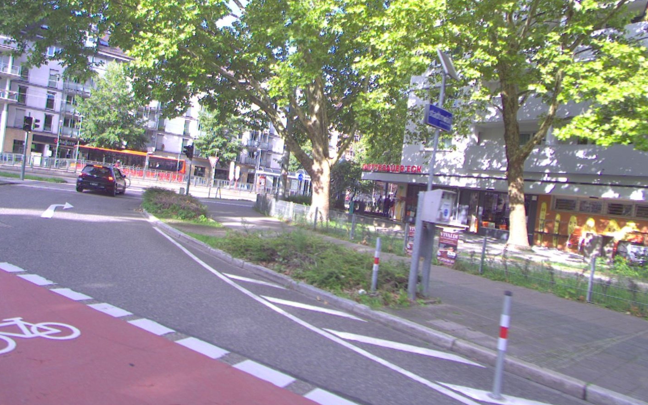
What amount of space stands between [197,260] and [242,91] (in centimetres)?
1303

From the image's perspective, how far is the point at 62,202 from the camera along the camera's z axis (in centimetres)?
1519

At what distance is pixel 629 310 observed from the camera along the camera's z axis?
8.74m

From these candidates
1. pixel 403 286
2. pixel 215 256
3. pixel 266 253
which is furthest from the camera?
pixel 215 256

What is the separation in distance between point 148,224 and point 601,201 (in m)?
21.2

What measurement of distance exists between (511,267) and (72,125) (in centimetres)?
5801

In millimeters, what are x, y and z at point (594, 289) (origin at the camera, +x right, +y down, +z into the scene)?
(5515, 1715, 9594)

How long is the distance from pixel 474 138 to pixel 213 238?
848 inches

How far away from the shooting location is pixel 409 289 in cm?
754

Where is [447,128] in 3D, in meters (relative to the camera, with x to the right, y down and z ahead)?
(2.01, -1.16, 7.46)

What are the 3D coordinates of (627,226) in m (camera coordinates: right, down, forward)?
(13.97, 1.08, 21.69)

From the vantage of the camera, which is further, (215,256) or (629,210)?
(629,210)

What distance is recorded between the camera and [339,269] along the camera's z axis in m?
7.45

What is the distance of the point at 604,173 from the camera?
877 inches

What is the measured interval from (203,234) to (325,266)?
5.54 m

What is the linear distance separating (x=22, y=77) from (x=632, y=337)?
64808 millimetres

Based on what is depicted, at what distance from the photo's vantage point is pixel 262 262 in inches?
338

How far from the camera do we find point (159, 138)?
64.5m

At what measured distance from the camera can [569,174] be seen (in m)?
23.9

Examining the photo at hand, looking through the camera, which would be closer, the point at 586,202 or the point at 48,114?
the point at 586,202

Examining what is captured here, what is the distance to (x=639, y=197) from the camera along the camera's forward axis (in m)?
19.8

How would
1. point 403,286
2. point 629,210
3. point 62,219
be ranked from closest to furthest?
1. point 403,286
2. point 62,219
3. point 629,210
